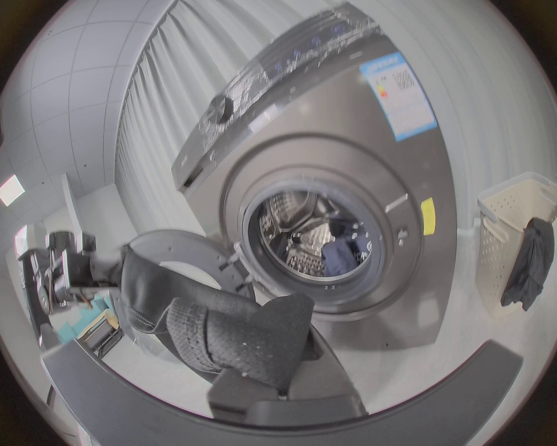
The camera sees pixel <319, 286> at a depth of 0.409 m.
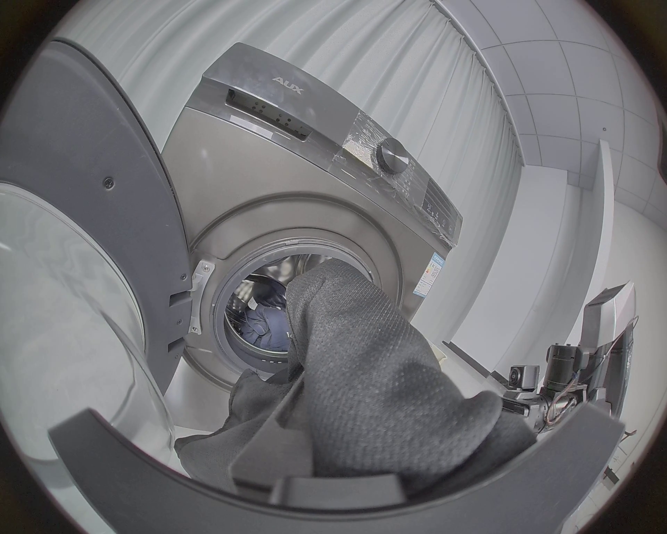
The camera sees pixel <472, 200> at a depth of 1.246 m.
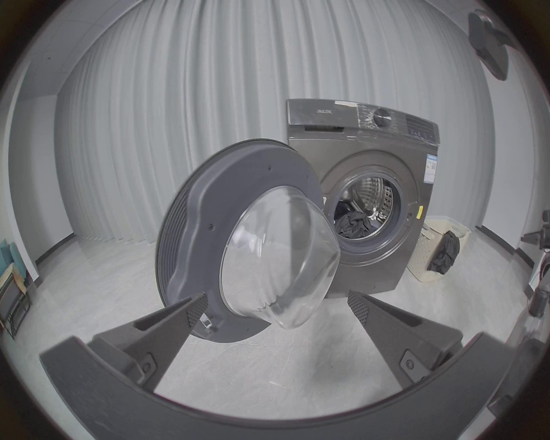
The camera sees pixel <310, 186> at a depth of 0.343 m.
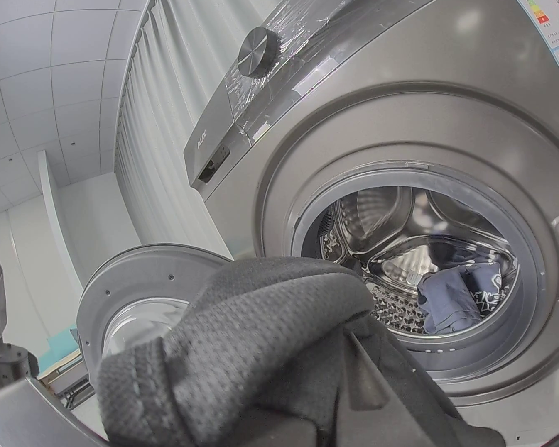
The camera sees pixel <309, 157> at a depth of 0.236 m.
